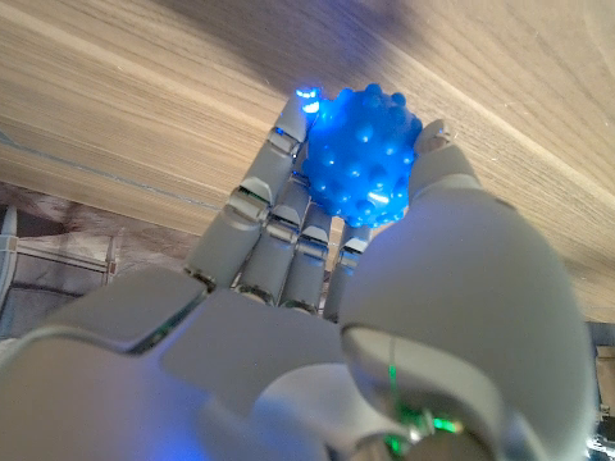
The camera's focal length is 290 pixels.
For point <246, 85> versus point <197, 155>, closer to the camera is point <246, 85>.
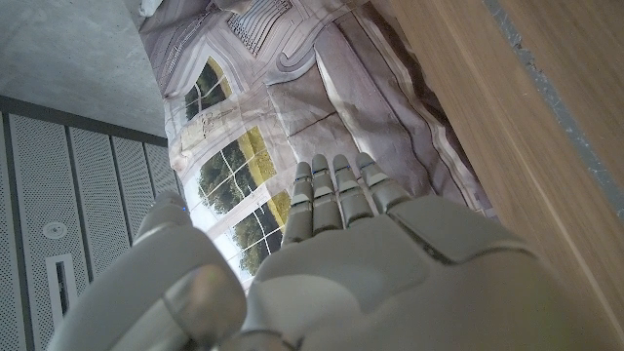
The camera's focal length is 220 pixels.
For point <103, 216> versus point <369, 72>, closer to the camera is point <369, 72>.
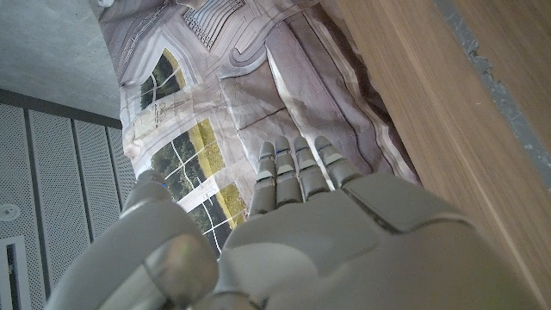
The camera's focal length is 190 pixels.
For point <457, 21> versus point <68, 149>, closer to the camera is point <457, 21>.
